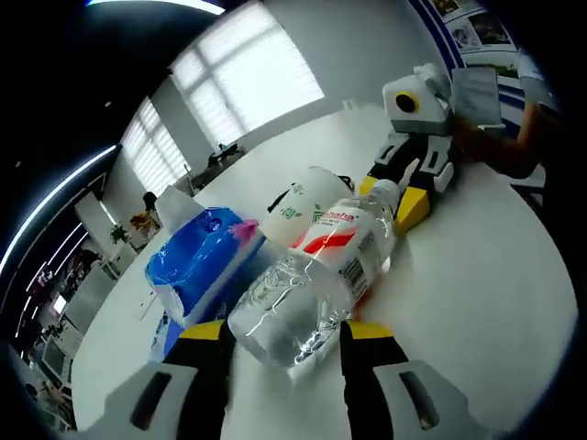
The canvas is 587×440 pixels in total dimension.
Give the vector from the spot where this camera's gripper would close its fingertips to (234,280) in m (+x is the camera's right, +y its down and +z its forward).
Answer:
(-0.052, -0.003, 0.055)

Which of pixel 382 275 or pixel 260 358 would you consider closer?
pixel 260 358

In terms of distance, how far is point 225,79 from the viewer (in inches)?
75.39

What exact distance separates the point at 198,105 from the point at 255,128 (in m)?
1.046

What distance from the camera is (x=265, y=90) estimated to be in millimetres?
1954

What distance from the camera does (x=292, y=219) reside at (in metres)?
0.171

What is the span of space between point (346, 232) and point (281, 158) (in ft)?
2.023

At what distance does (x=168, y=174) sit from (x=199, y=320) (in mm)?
4052

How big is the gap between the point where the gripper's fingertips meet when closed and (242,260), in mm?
74

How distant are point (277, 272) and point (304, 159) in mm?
445

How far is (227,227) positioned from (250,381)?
0.144 metres

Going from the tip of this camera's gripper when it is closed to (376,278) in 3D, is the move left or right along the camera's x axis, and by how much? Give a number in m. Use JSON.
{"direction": "right", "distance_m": 0.072}

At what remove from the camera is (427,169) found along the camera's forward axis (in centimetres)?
15.2

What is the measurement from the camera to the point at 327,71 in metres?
1.616

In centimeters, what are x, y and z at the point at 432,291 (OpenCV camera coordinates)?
(10.2, 4.3, 10.8)

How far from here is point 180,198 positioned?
18.6 centimetres

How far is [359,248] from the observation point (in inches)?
4.51

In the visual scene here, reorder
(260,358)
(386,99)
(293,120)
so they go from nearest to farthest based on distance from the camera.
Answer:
(260,358), (386,99), (293,120)

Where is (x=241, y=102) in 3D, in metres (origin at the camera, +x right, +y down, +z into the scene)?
(-0.655, -1.716, 2.123)

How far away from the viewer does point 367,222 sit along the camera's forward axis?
122mm

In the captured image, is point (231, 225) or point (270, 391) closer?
point (270, 391)

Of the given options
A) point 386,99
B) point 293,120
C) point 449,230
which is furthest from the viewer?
point 293,120

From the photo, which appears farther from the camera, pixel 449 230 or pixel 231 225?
pixel 231 225

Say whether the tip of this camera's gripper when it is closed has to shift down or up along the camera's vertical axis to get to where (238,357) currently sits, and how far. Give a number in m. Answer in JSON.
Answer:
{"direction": "down", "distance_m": 0.060}

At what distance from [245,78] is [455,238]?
273.1cm

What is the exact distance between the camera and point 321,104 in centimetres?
191.1

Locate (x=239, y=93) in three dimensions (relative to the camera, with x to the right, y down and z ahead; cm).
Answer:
(-67.2, -182.0, 203.2)
